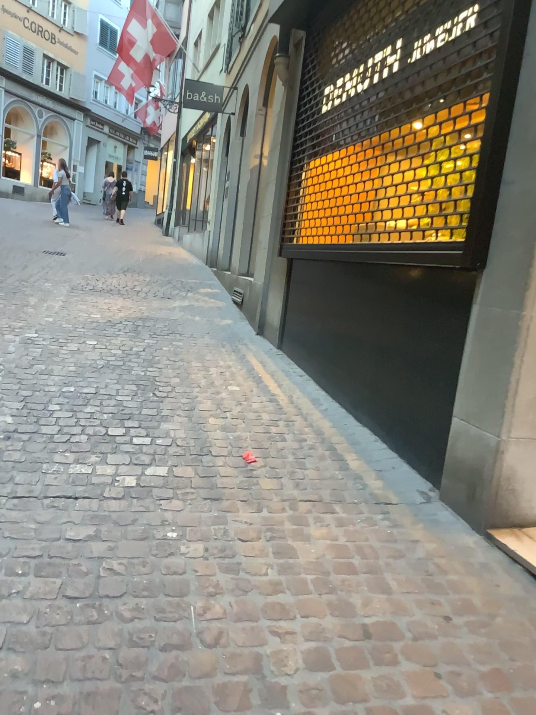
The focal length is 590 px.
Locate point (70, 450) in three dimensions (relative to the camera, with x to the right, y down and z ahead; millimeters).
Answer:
(-911, 462, 2746)

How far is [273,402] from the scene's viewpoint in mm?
3811

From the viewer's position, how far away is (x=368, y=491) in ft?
8.90

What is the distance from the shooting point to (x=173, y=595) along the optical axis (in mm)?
1817

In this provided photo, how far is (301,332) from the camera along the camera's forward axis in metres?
4.73

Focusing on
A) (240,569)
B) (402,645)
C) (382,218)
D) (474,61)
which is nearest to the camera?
(402,645)

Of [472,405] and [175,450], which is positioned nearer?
[472,405]

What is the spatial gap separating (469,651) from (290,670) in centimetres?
55

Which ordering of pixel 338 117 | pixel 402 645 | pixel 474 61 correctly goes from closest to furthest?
pixel 402 645
pixel 474 61
pixel 338 117

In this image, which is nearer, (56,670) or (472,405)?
(56,670)

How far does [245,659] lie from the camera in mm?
1600

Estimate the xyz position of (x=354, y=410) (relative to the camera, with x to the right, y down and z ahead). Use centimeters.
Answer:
(54, 37, 365)

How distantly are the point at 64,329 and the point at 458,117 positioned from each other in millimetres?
3465

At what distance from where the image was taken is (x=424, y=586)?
2023mm

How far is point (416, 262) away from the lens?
303 centimetres

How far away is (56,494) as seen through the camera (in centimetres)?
233

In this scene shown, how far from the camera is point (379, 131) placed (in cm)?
338

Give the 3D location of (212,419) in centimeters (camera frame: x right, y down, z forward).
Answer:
(-31, 39, 336)

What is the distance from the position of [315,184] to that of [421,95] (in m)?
1.41

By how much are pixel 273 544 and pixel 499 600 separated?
2.59 feet

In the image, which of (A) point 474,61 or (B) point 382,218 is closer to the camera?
(A) point 474,61

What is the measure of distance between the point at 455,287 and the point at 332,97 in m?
2.19

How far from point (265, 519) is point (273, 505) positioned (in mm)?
128
